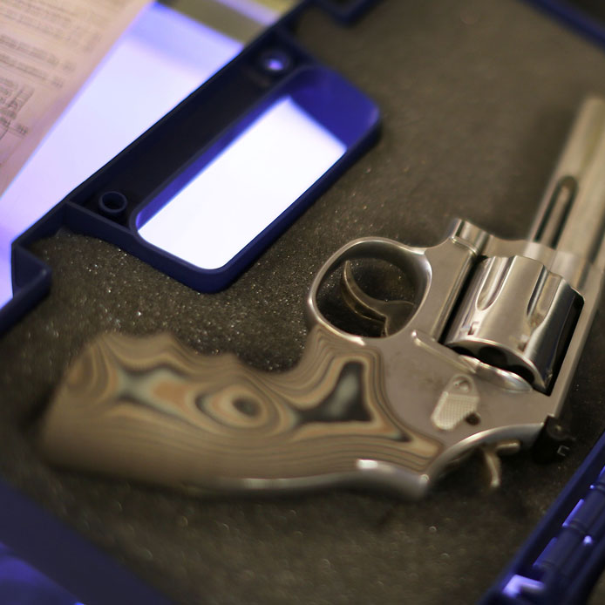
<question>How long would a straight line from the revolver grip at (233, 418) to the handgun at (391, 369) be?
a: 28 mm
b: 54 mm</question>
<answer>b</answer>
<question>Work out how far the revolver grip at (233, 418) is from the camera's viewpoint.
a: 221 mm
b: 122 mm
c: 403 mm</question>
<answer>c</answer>
<question>Distance from camera: which is greater, the trigger guard or pixel (454, 10)?
a: the trigger guard
b: pixel (454, 10)</question>
<answer>b</answer>
<question>Is the handgun farther from the camera than pixel (463, 154)?
a: Yes
b: No</question>
<answer>b</answer>
